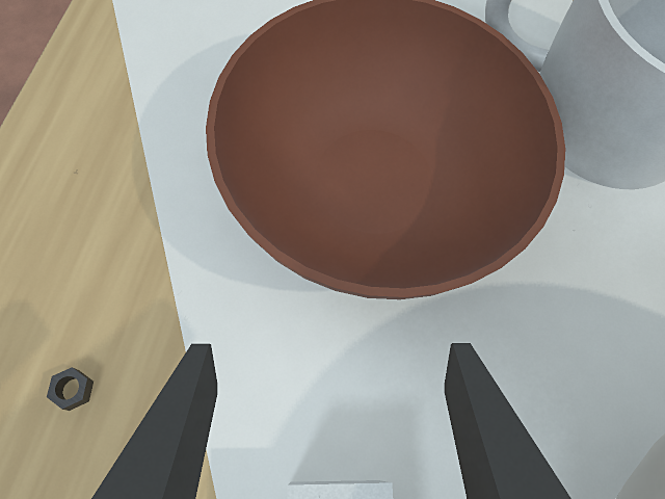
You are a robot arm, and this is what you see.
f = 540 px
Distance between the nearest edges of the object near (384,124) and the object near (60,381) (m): 0.080 meters
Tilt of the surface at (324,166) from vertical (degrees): 90 deg
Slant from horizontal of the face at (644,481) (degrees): 83 deg
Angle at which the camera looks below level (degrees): 68 deg
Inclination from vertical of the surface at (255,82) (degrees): 24 deg
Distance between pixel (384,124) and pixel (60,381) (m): 0.169 meters
